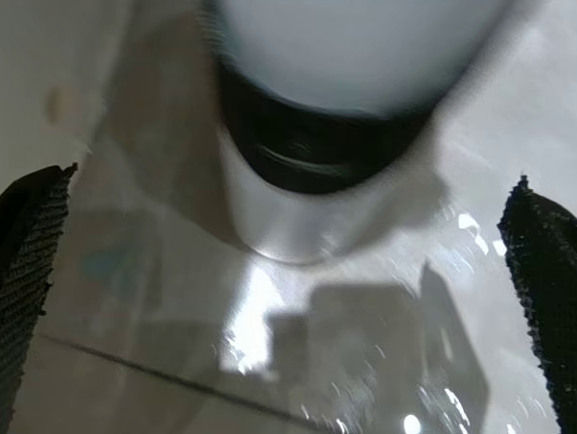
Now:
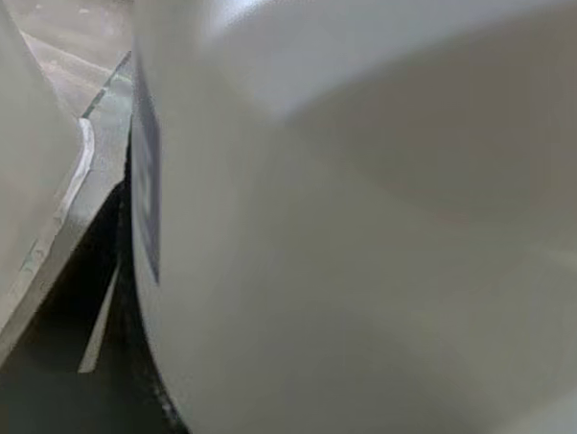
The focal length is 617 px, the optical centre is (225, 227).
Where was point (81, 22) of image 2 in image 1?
out of view
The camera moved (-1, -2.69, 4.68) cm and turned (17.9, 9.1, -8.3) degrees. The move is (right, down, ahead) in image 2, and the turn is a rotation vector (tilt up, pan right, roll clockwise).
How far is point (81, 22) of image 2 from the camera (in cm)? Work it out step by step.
Same point in image 1: out of view, so can't triangulate
Depth ≈ 38.3 cm
